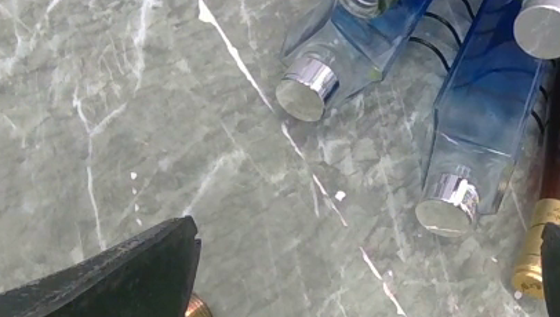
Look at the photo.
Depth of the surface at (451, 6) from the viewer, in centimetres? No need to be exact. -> 43 centimetres
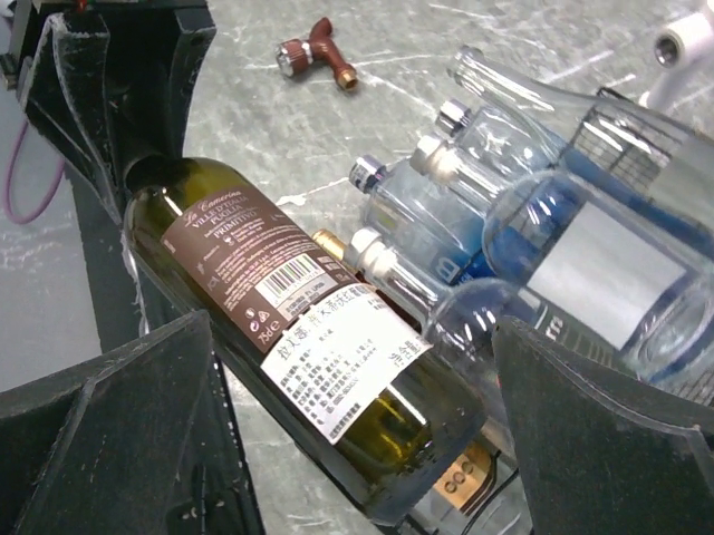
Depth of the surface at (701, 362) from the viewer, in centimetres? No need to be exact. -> 29 centimetres
